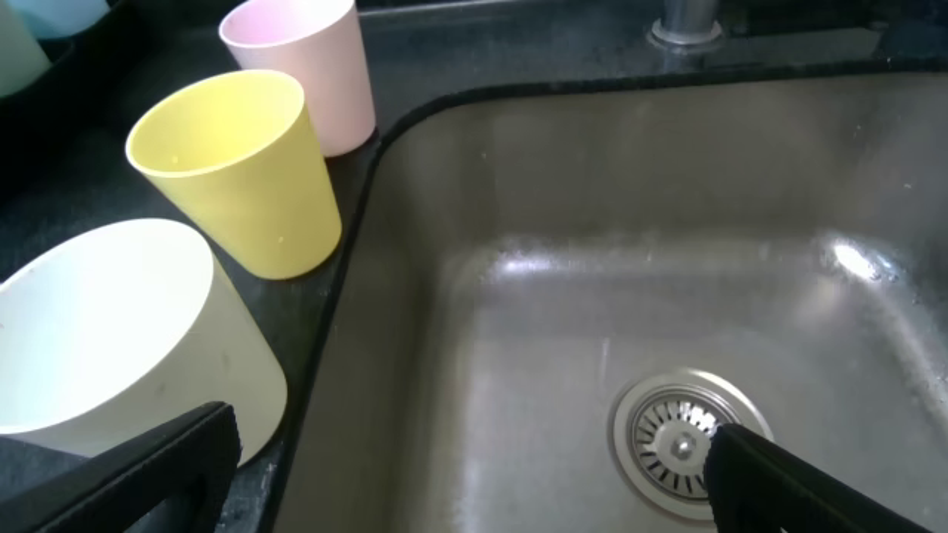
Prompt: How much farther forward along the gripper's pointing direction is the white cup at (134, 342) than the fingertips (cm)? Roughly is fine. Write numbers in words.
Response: four centimetres

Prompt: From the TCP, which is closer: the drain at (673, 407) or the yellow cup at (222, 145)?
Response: the yellow cup

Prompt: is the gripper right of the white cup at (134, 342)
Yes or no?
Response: yes

